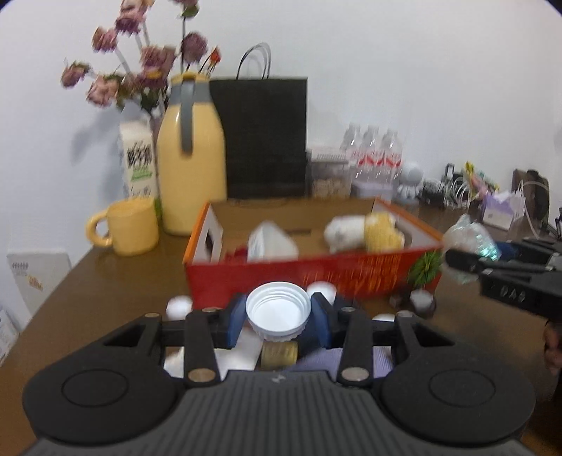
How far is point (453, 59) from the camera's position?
618 millimetres

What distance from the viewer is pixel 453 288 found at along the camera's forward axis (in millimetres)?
317

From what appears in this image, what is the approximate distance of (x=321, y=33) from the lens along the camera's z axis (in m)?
0.572

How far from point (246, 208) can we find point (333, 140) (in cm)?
39.5

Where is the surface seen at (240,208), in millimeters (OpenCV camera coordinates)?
(-68, -46, 456)

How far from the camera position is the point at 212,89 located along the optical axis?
52.4 centimetres

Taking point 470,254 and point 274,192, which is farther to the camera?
point 274,192

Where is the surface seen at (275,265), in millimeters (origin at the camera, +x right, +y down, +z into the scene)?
(-4, 30, 255)

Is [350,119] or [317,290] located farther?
[350,119]

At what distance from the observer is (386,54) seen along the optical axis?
2.001 ft

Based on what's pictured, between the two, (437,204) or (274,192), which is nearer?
(274,192)

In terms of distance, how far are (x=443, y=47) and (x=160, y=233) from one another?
3.429 ft

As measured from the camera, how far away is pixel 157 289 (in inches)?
12.48

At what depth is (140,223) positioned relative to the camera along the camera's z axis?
0.397 meters

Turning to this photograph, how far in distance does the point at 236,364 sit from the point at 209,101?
17.68 inches

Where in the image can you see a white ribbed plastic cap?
[278,312]

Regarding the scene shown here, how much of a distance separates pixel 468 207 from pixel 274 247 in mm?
781

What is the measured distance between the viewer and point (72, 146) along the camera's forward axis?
58.8 cm
